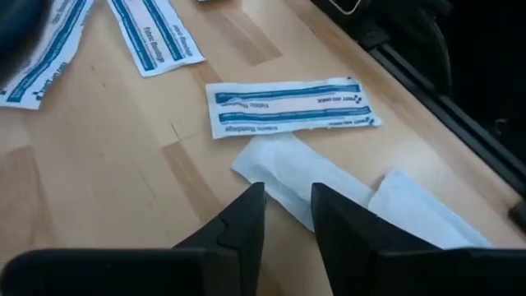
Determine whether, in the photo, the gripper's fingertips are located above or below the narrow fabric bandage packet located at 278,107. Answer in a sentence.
In the photo, the gripper's fingertips are below the narrow fabric bandage packet located at 278,107.
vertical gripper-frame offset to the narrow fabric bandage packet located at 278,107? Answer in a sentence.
In the gripper's frame, the narrow fabric bandage packet located at 278,107 sits relative to its pointing line, up or down, at 3.0 cm up.
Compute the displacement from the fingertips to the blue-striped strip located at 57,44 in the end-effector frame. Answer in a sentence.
My fingers reach the blue-striped strip located at 57,44 once I move 11.4 cm left, 6.0 cm up and 4.6 cm forward.
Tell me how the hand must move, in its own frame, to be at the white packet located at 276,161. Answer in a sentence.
Expressed in the hand's own frame, the displacement to the white packet located at 276,161 is 0.5 cm left, 0.9 cm up and 1.6 cm forward.
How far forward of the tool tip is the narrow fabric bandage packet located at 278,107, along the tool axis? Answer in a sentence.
The forward offset of the narrow fabric bandage packet located at 278,107 from the gripper's fingertips along the gripper's axis is 3.9 cm.
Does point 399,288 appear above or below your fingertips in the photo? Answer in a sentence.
Point 399,288 appears below the fingertips in the photo.
